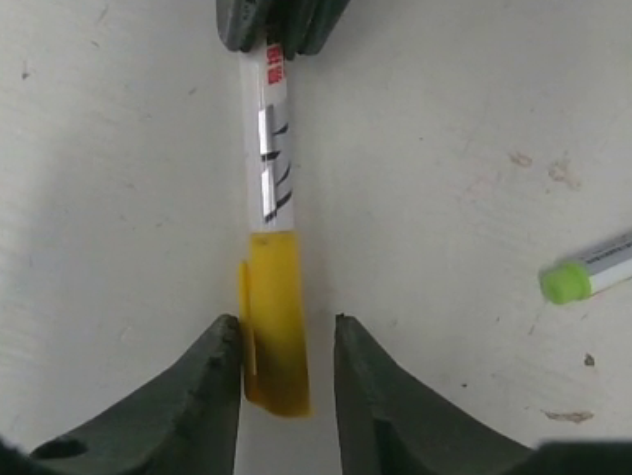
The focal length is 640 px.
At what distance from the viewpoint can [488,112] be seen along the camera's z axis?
0.548ft

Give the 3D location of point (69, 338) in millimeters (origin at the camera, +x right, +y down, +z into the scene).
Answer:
(-56, 23, 142)

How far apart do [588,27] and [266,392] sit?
5.05 inches

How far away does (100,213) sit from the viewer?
0.14 meters

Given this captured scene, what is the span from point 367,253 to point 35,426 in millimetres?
88

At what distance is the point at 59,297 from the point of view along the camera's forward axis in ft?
0.46

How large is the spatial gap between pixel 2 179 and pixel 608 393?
0.17 meters

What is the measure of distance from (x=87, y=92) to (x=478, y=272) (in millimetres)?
106

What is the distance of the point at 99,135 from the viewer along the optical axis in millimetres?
142

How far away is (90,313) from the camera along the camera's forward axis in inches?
5.62

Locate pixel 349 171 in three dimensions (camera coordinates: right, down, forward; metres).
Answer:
(0.008, -0.016, 0.158)

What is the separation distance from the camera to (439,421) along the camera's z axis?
8.6 centimetres

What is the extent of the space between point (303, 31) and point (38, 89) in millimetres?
59

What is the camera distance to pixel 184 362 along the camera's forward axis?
111 mm

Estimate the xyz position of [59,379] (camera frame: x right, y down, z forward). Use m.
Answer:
(-0.058, 0.032, 0.142)

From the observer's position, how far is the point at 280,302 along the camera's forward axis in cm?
14.0

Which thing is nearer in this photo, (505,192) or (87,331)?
(87,331)

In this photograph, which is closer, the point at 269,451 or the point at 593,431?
the point at 269,451

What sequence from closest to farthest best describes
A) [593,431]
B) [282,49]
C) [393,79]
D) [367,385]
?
1. [367,385]
2. [282,49]
3. [393,79]
4. [593,431]

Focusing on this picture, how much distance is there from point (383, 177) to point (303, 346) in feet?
0.15

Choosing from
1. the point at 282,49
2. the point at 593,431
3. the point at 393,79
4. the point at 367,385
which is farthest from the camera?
the point at 593,431

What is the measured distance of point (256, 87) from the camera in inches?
5.52
